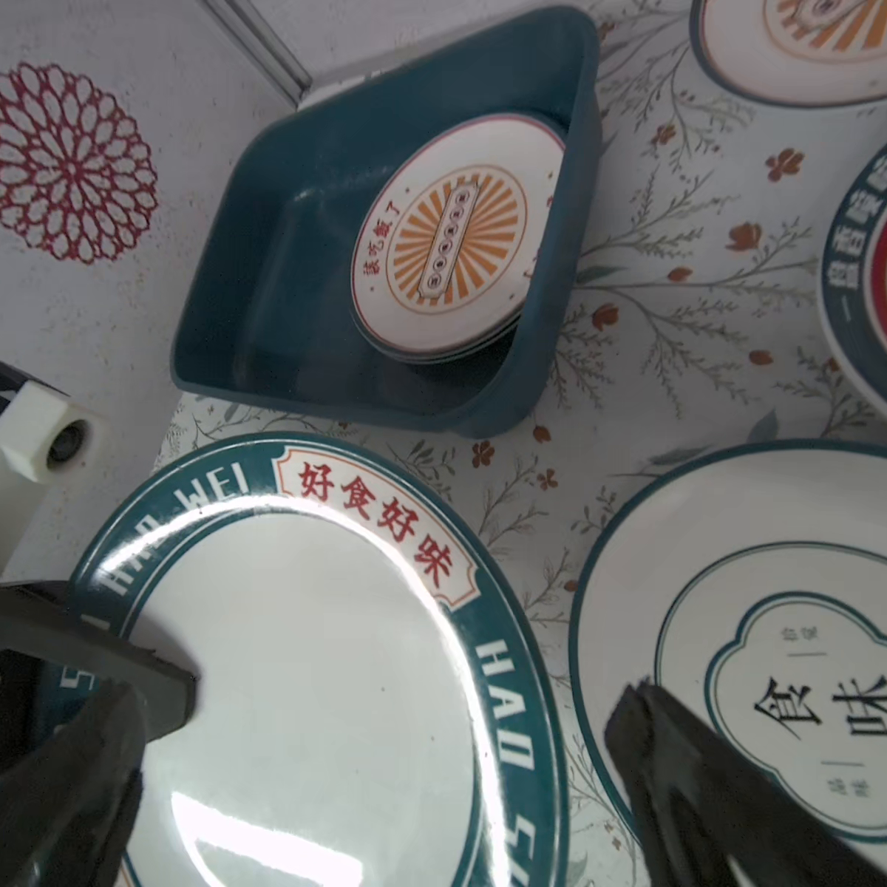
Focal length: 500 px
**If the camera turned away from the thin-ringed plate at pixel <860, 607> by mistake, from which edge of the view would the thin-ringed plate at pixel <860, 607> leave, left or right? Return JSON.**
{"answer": "right"}

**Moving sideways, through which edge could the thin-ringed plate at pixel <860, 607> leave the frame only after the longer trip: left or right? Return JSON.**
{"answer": "left"}

